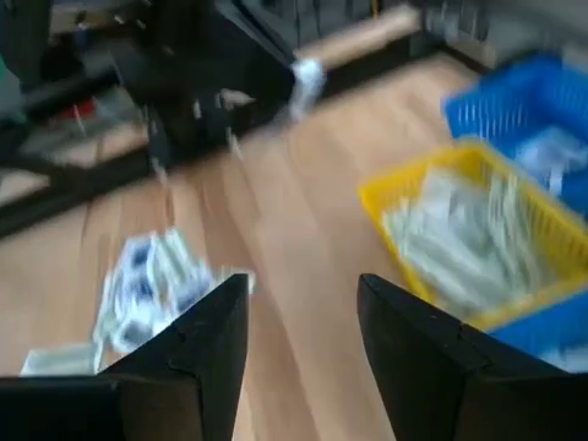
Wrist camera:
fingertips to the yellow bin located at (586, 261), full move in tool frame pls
191 millimetres to the right, 57 millimetres down and 130 millimetres forward.
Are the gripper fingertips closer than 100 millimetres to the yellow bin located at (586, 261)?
No.
